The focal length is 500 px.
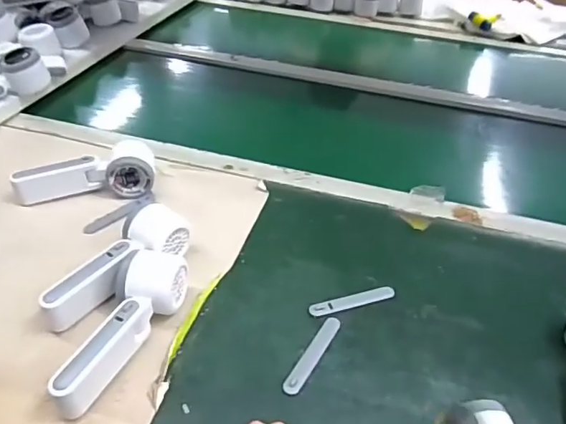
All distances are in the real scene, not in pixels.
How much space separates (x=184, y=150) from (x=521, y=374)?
511mm

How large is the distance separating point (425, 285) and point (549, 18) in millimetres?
1013

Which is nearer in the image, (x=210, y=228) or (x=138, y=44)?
(x=210, y=228)

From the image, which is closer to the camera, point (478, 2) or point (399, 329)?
point (399, 329)

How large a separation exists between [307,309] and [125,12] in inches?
31.27

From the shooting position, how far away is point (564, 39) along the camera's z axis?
121.7cm

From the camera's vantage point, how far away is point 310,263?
561 millimetres

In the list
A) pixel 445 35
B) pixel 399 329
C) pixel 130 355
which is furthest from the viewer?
pixel 445 35

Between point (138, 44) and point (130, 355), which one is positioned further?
point (138, 44)

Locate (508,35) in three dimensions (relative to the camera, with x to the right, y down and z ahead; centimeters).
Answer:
(52.8, -41.3, 117.0)

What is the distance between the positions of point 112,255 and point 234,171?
24.1 cm

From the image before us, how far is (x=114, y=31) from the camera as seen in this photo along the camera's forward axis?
3.273 feet

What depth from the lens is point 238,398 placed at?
0.427 m

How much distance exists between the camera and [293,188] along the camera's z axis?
2.173 feet

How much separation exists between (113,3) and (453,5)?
31.71 inches

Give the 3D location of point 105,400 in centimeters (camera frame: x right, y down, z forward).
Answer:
(-15.0, 15.9, 42.0)

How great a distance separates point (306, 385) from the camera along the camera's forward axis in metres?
0.444

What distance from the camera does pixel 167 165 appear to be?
0.689m

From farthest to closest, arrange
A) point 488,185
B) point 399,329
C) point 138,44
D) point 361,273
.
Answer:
point 488,185 > point 138,44 > point 361,273 > point 399,329

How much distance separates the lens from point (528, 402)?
1.451 ft

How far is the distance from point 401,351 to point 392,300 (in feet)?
0.191

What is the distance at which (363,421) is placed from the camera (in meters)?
0.422

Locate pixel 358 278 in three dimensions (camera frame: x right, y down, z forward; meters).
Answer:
(0.083, 0.073, 0.549)
